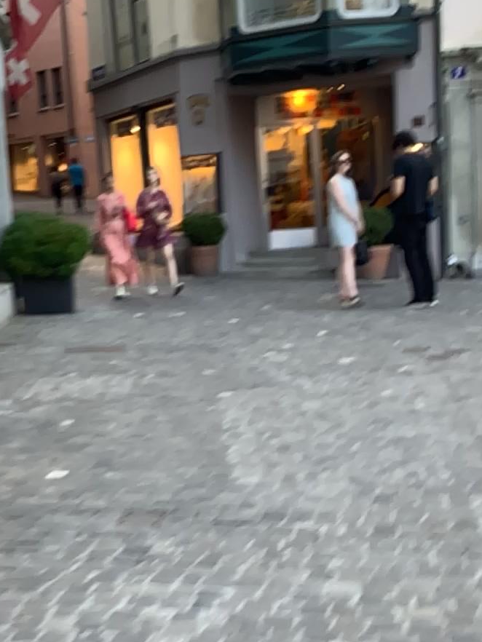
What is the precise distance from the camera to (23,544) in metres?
4.26

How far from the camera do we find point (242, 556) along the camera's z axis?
13.6 feet

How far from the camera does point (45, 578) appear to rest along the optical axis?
12.8ft

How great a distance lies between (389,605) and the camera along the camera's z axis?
3.63 m
